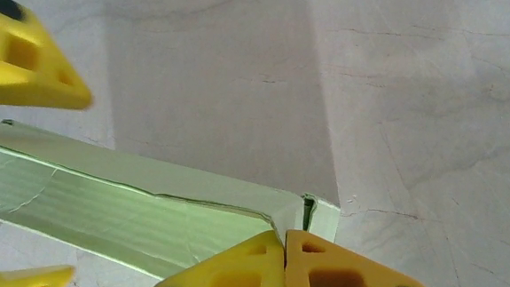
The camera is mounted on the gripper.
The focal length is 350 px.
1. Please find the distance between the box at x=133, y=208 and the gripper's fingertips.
70 mm
